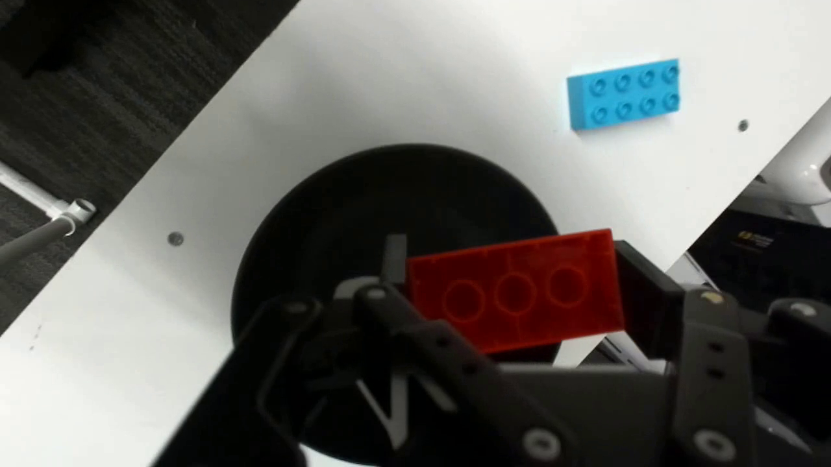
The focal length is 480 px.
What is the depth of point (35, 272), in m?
1.026
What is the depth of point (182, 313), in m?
0.280
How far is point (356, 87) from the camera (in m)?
0.268
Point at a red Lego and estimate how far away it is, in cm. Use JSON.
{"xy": [516, 295], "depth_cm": 15.1}
